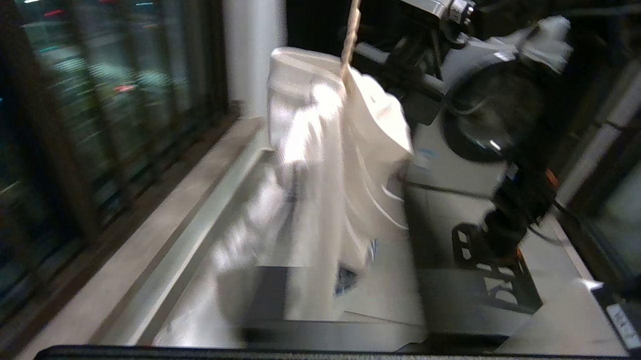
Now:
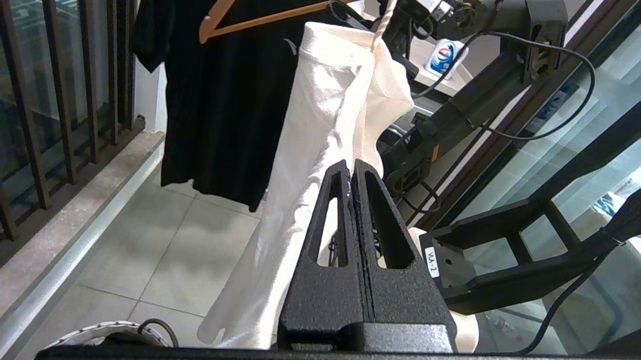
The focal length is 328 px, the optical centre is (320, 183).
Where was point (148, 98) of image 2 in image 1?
[244, 78]
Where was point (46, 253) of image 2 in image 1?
[166, 227]
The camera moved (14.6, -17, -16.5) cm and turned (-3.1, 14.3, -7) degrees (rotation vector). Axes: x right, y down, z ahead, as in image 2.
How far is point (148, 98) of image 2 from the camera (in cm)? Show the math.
Same point in image 1: (244, 78)
Lens distortion: small
Corrected for the turn = (244, 78) rotated by (3.1, -14.3, 7) degrees = (165, 32)
Shift in y = 32 - 98 = -66 px
Pixels from centre = 32 - 183 = -151 px
Depth = (focal length × move down - pixels from centre × move ahead) / shift = (328 × (-17) - (-151) × (-16.5)) / (-66) = (-5576 - 2491.5) / (-66) = -8067.5 / (-66) = 122.2 cm
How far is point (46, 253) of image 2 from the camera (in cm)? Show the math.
Same point in image 1: (166, 227)
Lens distortion: small
Corrected for the turn = (166, 227) rotated by (3.1, -14.3, 7) degrees = (47, 187)
Shift in y = 187 - 253 = -66 px
Pixels from centre = 187 - 183 = 4 px
Depth = (focal length × move down - pixels from centre × move ahead) / shift = (328 × (-17) - 4 × (-16.5)) / (-66) = (-5576 - (-66)) / (-66) = -5510 / (-66) = 83.5 cm
